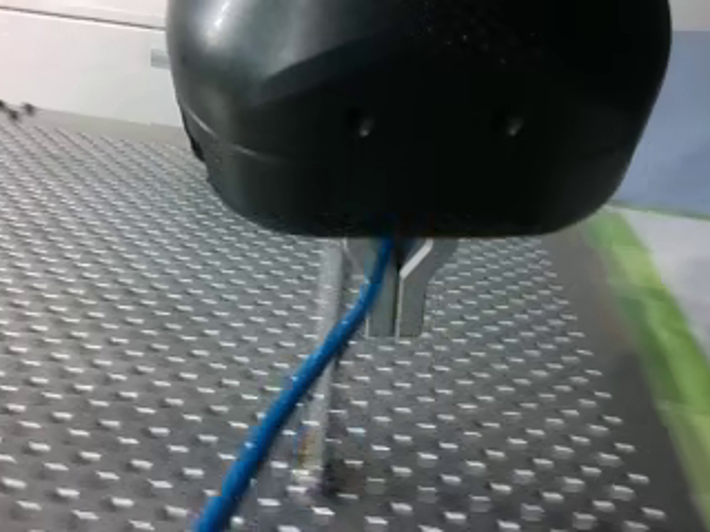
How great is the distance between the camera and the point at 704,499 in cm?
27.8

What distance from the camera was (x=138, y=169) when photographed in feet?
1.840

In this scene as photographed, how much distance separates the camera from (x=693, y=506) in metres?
0.273

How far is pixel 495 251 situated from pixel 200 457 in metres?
0.297

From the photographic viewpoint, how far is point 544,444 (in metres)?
0.297

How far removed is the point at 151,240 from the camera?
44.0 centimetres

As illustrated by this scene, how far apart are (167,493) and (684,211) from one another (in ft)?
1.955

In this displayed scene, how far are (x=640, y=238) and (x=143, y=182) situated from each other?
403 mm

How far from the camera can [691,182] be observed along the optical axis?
0.713 meters

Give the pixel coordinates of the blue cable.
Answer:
(311, 375)

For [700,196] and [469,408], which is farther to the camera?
[700,196]

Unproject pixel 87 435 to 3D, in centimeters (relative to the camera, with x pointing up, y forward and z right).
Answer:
(-6.8, 26.8, -10.7)

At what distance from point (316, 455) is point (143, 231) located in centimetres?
25.3

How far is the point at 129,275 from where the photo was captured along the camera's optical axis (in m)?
0.391

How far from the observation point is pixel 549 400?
1.084 feet

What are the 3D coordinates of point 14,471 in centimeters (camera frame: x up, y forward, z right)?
(-7.6, 24.6, -12.6)

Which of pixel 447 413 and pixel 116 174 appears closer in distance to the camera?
pixel 447 413

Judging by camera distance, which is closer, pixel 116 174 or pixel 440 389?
pixel 440 389
